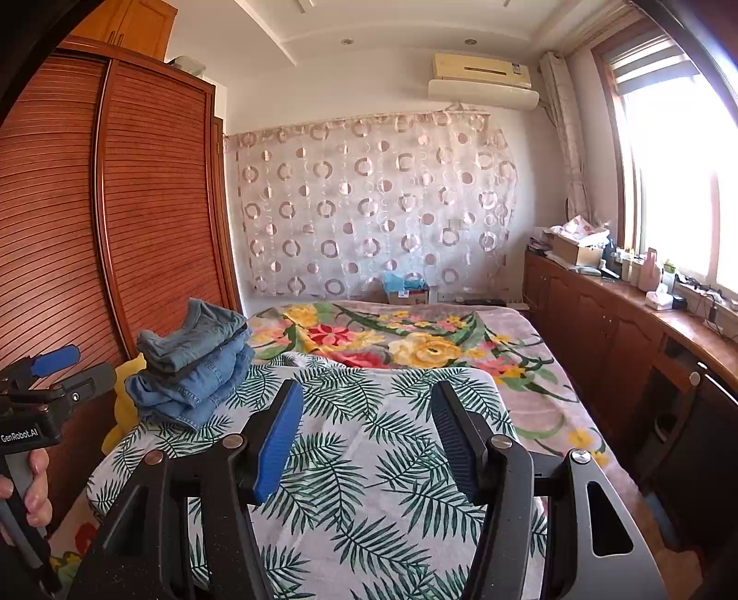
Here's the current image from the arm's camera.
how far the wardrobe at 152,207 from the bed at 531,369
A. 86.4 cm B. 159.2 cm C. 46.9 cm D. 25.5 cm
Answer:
B
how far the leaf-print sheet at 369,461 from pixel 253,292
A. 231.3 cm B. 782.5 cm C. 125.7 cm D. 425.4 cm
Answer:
A
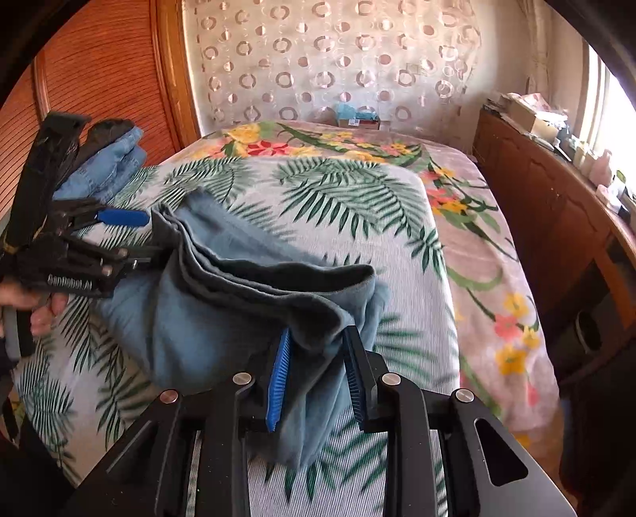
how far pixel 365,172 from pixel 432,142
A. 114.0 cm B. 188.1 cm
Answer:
A
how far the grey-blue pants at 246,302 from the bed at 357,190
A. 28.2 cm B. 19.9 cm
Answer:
B
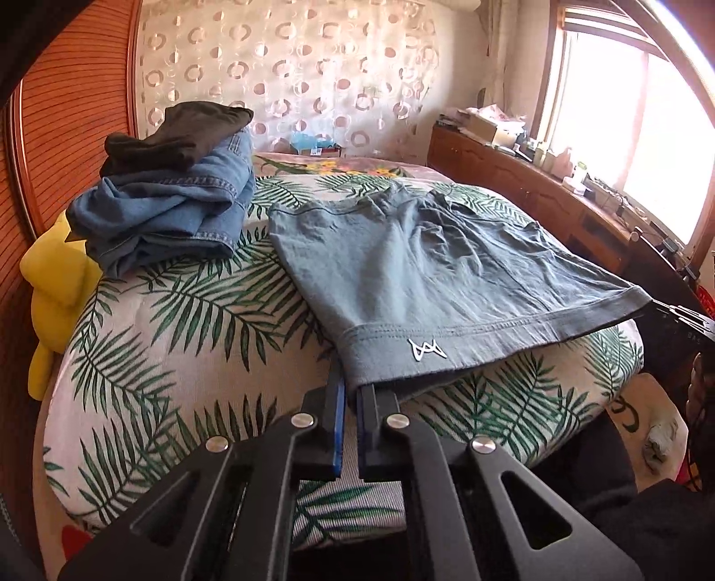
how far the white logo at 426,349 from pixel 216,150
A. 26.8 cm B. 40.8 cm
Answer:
A
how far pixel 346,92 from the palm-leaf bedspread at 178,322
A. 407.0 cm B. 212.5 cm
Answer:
B
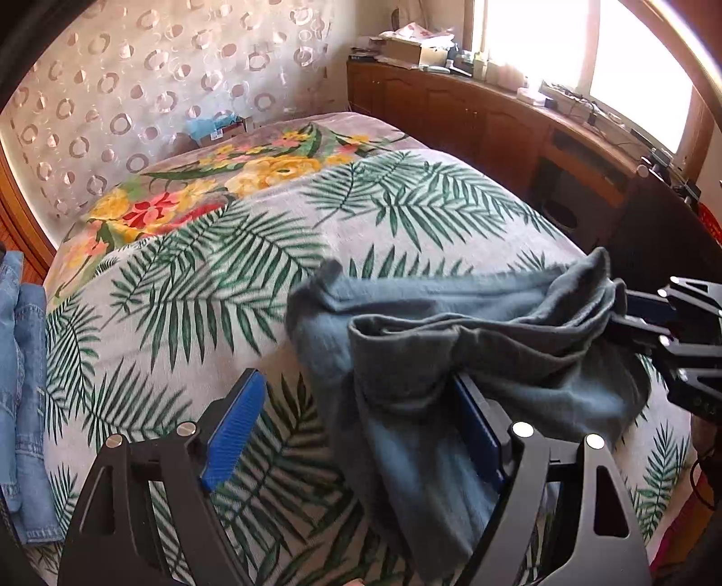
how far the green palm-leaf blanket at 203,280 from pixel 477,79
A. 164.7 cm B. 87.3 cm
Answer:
A
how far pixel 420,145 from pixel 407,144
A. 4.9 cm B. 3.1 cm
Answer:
A
